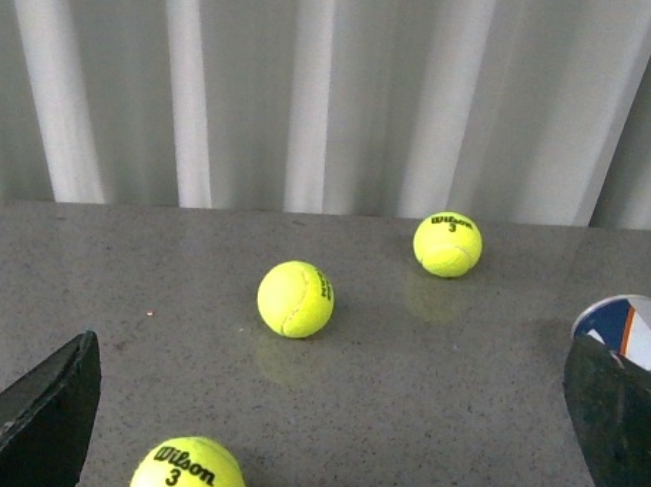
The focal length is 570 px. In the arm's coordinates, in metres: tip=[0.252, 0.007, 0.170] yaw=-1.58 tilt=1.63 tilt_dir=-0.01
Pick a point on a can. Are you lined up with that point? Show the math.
Can: pixel (633, 325)
Spot straight below the gripper: below the picture
Error right in the picture ≈ 0.248 m
Error up in the picture ≈ 0.247 m
Picture right, in the arm's axes = (cos(yaw), sin(yaw)) = (cos(-1.58), sin(-1.58)) = (-0.009, -1.000)
Picture up, in the arm's axes = (-sin(yaw), cos(yaw)) = (1.000, -0.009)
Move = error right · picture right + error up · picture up = 0.248 · (-0.009, -1.000) + 0.247 · (1.000, -0.009) = (0.245, -0.250) m
Target = tip + move = (0.252, 0.007) + (0.245, -0.250) = (0.497, -0.243) m
Distance to move = √(0.245² + (-0.250)²) = 0.350 m
Lined up (within 0.02 m)? 0.350 ≥ 0.02, so no
